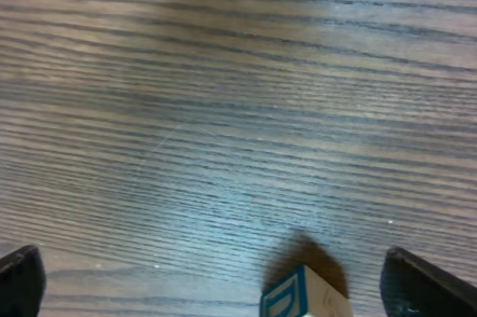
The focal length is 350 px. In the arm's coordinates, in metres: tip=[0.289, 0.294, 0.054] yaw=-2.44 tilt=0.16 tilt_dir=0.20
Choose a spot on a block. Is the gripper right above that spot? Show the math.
Block: at (303, 306)
Spot straight below the gripper: (231, 170)
Error right in the picture ≈ 0.033 m
Error up in the picture ≈ -0.046 m
Picture right, in the arm's axes = (cos(yaw), sin(yaw)) = (cos(-2.44), sin(-2.44)) = (-0.764, -0.645)
Picture up, in the arm's axes = (-sin(yaw), cos(yaw)) = (0.645, -0.764)
Move = error right × picture right + error up × picture up = 0.033 × (-0.764, -0.645) + (-0.046) × (0.645, -0.764) = (-0.055, 0.014) m
Goal = tip + move = (0.289, 0.294) + (-0.055, 0.014) = (0.234, 0.308) m
Length of the move = √((-0.055)² + 0.014²) = 0.057 m
Lined up (within 0.02 m)? 0.057 ≥ 0.02, so no
